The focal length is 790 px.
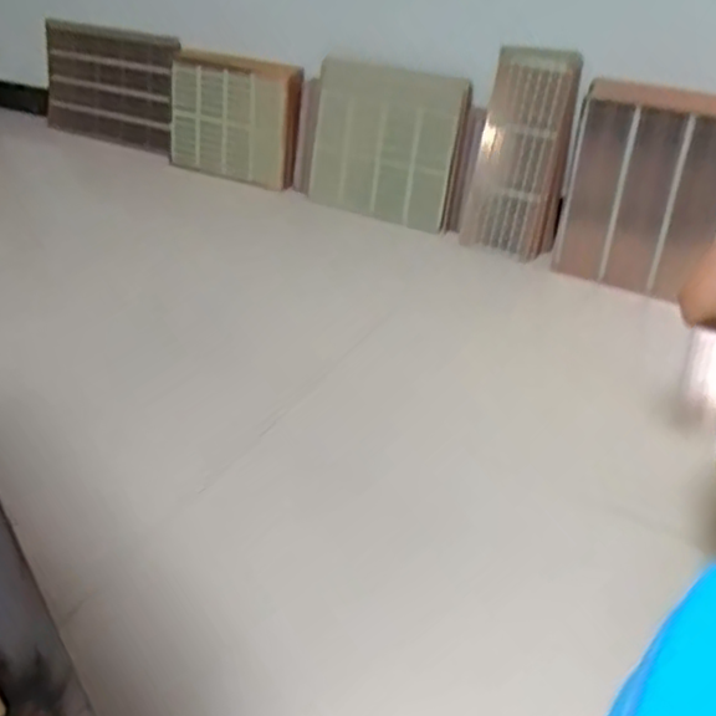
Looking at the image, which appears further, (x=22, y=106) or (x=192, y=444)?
(x=22, y=106)

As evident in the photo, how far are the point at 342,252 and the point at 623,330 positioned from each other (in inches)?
23.69

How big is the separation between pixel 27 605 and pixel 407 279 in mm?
1260

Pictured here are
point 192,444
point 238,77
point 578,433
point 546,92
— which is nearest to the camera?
point 192,444

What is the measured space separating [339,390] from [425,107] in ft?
2.022

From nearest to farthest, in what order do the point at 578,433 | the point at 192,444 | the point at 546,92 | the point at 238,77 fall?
the point at 192,444
the point at 578,433
the point at 546,92
the point at 238,77

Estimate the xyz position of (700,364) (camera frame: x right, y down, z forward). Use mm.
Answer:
(533, 11, 1241)

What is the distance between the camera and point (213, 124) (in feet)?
5.432

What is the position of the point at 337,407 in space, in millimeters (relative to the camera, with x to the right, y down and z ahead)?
(-33, 78, 1265)

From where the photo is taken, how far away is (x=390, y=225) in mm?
1654

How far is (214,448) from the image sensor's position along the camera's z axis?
45.17 inches

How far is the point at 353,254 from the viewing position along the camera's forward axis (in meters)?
1.662

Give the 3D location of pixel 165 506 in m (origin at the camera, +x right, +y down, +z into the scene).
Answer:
(-0.278, 0.215, 1.151)

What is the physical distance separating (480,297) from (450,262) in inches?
3.79

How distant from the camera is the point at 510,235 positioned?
1.552 metres

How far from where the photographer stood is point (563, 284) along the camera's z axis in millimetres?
1486

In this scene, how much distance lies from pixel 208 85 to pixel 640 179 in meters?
0.867

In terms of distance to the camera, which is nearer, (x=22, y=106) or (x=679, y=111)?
(x=679, y=111)

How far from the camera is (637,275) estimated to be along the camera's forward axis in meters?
1.445

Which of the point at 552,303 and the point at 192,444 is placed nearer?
the point at 192,444

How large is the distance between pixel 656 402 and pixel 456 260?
510mm

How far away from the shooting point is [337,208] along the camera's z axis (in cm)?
168.0

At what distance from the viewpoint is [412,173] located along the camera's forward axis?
159.3 cm
